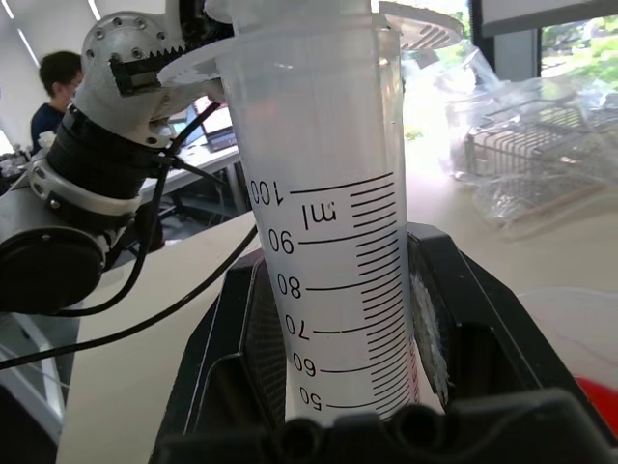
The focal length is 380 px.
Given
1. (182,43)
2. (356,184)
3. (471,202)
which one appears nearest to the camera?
(356,184)

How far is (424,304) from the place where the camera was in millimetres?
77

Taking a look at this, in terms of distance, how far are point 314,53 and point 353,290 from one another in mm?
44

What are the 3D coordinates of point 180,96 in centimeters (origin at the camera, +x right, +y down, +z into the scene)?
(-6.9, -7.6, 21.3)

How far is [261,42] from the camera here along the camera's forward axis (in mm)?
65

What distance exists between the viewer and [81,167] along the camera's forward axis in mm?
219

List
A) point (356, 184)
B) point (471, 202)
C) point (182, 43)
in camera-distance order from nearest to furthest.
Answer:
point (356, 184) < point (182, 43) < point (471, 202)

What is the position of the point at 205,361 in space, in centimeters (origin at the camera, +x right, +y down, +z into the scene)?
(-1.6, 2.1, 6.1)

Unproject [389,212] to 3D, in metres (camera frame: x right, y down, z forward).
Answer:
(0.017, -0.004, 0.074)

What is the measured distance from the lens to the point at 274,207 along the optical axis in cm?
7.4

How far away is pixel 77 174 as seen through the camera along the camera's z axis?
22.1 centimetres

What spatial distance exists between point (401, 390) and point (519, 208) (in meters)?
0.409

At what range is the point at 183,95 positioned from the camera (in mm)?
213

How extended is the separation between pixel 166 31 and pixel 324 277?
0.587 feet

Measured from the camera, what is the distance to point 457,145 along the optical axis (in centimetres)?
51.8

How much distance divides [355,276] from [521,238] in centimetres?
42.1

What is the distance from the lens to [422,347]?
8.3cm

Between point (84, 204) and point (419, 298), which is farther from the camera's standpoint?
point (84, 204)

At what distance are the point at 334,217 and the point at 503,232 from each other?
0.428 m

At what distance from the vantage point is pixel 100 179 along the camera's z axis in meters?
0.226

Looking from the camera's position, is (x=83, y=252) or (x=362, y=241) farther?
(x=83, y=252)
